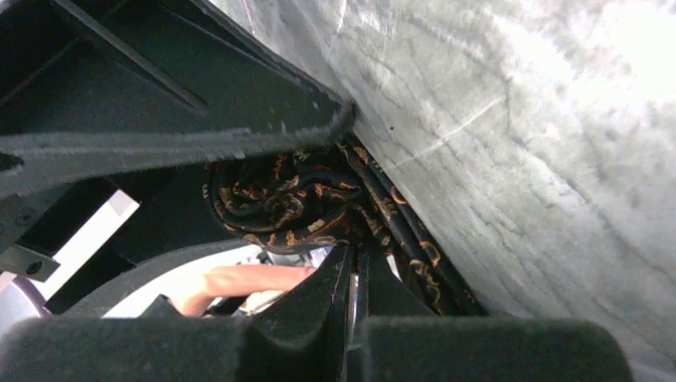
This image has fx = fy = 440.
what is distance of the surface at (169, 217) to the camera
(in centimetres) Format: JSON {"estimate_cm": 18.0}
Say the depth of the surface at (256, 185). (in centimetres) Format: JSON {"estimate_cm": 15.0}
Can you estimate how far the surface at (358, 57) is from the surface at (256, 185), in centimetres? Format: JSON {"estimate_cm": 6.6}
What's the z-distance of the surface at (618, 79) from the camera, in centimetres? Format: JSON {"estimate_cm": 3.9}
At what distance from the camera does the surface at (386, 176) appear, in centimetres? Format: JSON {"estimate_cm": 12.5}
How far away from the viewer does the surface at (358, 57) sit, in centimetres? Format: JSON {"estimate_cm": 9.9}
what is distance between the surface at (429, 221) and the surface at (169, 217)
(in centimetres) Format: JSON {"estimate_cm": 11.3}
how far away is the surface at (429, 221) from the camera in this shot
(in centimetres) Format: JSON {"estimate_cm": 11.1}
